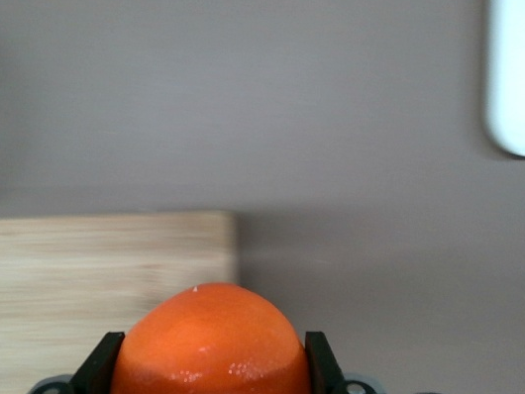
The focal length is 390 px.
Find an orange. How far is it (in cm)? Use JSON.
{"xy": [212, 362], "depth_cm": 12.3}
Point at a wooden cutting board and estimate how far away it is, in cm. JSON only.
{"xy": [21, 295], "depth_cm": 26.2}
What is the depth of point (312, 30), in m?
0.271
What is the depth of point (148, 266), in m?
0.265
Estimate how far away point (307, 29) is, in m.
0.270
